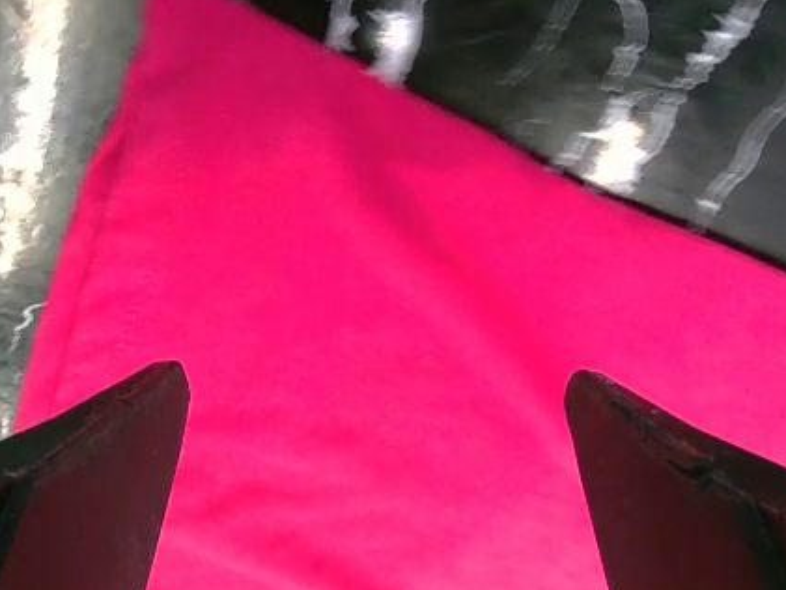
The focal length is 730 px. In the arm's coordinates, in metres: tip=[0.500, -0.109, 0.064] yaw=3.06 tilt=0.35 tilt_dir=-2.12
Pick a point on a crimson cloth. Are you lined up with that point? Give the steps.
Crimson cloth: at (378, 292)
Spot straight below the gripper: (351, 273)
Offset right in the picture ≈ 0.008 m
Offset up in the picture ≈ -0.006 m
Picture right, in the arm's axes = (cos(yaw), sin(yaw)) = (cos(3.06), sin(3.06)) = (-0.997, 0.082)
Picture up, in the arm's axes = (-sin(yaw), cos(yaw)) = (-0.082, -0.997)
Move = offset right × picture right + offset up × picture up = 0.008 × (-0.997, 0.082) + (-0.006) × (-0.082, -0.997) = (-0.007, 0.007) m
New position = tip + move = (0.500, -0.109) + (-0.007, 0.007) = (0.493, -0.102) m
Length of the move = √((-0.007)² + 0.007²) = 0.010 m
Lined up (within 0.02 m)? 0.010 < 0.02, so yes
